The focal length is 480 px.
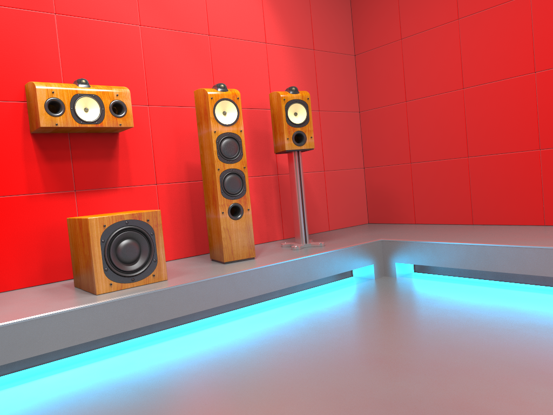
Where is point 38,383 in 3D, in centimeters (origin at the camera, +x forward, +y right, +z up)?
(186, -92, -68)

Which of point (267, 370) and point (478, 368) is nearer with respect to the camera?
point (478, 368)

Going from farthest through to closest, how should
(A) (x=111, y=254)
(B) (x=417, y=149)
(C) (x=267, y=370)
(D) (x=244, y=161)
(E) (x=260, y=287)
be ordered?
1. (B) (x=417, y=149)
2. (D) (x=244, y=161)
3. (E) (x=260, y=287)
4. (A) (x=111, y=254)
5. (C) (x=267, y=370)

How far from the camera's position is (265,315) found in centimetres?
253

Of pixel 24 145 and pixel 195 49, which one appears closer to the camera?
pixel 24 145

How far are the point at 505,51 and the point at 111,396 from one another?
10.3ft

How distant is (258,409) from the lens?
1480 millimetres

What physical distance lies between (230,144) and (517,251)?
1.66 m

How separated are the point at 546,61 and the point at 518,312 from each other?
1.74 metres

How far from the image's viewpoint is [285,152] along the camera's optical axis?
313cm

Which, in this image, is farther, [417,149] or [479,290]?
[417,149]

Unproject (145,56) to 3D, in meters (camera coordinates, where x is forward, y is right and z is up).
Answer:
(3.02, -0.83, 0.95)

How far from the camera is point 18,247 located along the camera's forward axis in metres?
2.56

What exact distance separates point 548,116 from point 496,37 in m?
0.66

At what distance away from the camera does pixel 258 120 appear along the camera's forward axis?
3.57 metres

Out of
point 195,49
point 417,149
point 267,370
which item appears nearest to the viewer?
point 267,370

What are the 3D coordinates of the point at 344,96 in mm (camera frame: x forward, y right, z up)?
(4158, 593, 963)

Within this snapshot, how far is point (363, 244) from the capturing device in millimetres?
3096

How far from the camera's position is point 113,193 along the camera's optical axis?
2.88 meters

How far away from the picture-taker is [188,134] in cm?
321

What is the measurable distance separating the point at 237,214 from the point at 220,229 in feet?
0.48

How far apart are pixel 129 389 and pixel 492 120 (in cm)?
290

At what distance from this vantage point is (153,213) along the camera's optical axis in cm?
239
